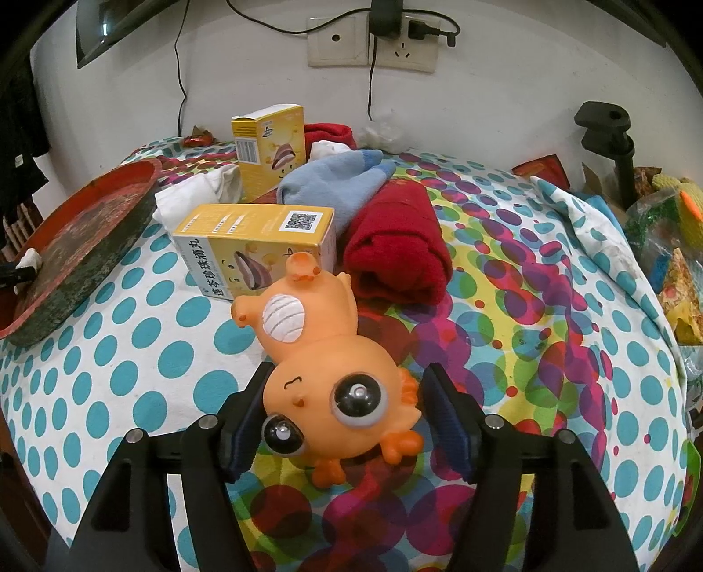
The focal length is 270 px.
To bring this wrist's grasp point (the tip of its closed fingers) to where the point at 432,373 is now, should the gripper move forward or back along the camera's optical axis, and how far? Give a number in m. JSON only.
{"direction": "back", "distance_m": 0.029}

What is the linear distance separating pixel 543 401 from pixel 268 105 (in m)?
0.467

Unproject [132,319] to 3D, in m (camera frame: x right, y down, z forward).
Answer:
(-0.152, 0.014, 0.142)

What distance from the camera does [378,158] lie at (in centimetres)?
18.1

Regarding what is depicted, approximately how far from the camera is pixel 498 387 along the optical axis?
0.389 ft

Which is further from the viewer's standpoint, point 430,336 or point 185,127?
point 185,127

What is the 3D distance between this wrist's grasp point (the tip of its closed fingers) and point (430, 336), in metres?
0.046

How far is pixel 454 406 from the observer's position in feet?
0.263

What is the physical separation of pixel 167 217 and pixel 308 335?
156mm

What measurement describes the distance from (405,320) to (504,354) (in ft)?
0.198

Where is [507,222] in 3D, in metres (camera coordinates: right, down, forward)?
(0.146, -0.072, 0.215)

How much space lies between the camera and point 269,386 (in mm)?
86

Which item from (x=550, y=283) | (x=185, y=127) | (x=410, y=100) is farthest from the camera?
(x=185, y=127)

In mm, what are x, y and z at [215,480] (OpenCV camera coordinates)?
(-34, 45, 50)

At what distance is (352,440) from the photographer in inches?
3.04

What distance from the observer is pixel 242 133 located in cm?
15.6

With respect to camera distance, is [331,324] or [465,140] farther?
[465,140]

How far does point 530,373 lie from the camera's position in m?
0.118

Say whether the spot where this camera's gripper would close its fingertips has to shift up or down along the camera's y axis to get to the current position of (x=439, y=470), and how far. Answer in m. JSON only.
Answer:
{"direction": "down", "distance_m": 0.037}

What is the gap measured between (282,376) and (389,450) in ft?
0.143

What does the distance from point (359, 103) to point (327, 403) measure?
37.3cm

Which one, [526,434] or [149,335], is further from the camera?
[149,335]

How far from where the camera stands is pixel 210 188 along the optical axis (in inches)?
7.02

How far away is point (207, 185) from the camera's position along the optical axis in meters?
0.177

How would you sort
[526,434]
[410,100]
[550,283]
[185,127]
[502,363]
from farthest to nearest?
[185,127] > [410,100] > [550,283] > [502,363] > [526,434]

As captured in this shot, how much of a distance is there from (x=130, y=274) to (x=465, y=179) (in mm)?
351

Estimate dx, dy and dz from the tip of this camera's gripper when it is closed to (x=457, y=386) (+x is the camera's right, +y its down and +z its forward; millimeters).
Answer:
(51, 6, -9)
